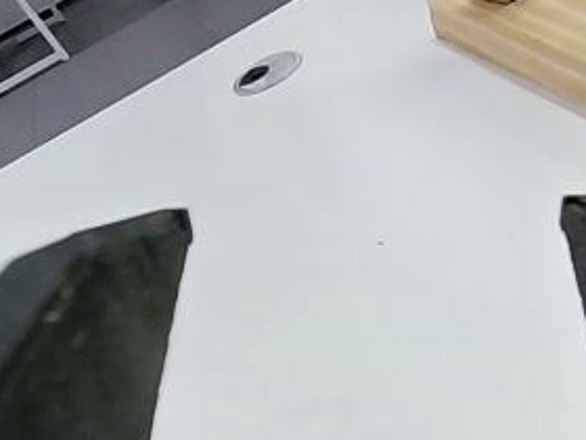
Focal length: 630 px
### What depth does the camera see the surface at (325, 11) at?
About 51.2 cm

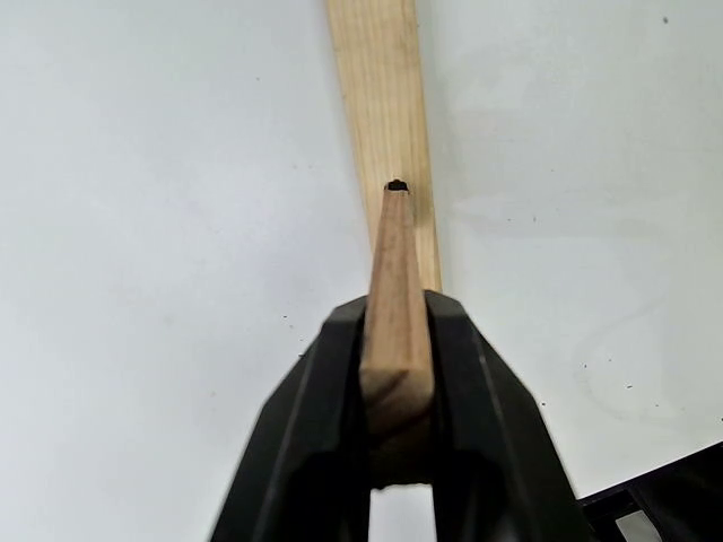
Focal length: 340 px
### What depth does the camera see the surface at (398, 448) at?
About 6.5 cm

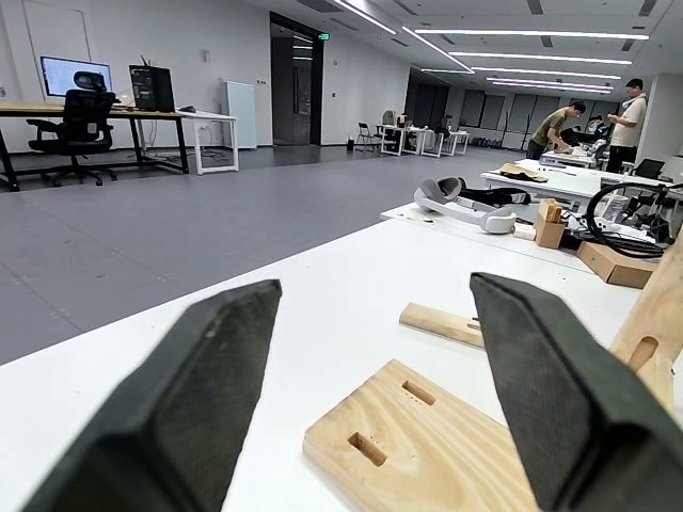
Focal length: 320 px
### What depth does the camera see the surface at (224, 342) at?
About 6.7 cm

